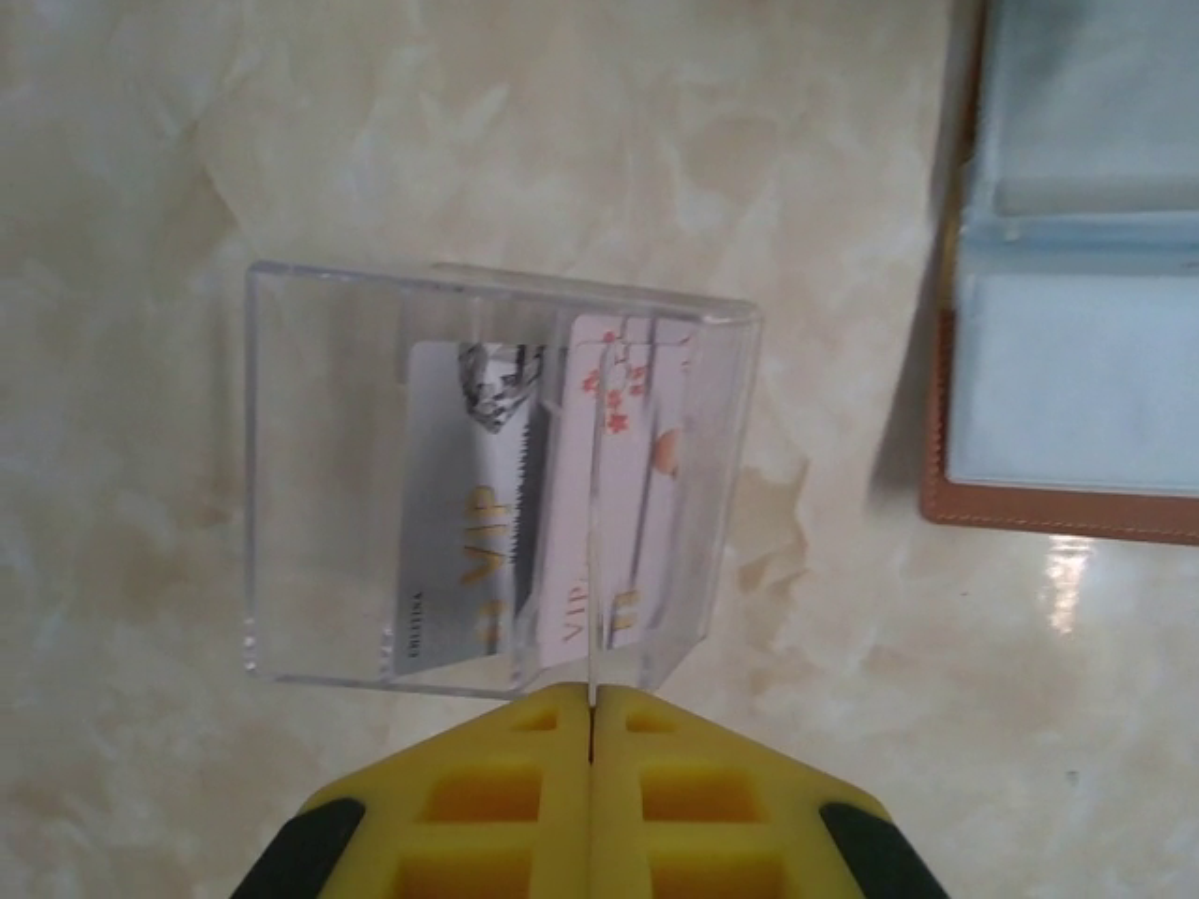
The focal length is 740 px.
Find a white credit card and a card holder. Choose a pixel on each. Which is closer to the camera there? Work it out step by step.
White credit card: pixel (473, 392), depth ≈ 17.6 cm
Card holder: pixel (343, 345), depth ≈ 22.5 cm
Compare the depths: 17.6 < 22.5
Closer to the camera: white credit card
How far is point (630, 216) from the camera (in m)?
0.206
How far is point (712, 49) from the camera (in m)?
0.193
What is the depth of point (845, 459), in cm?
21.5
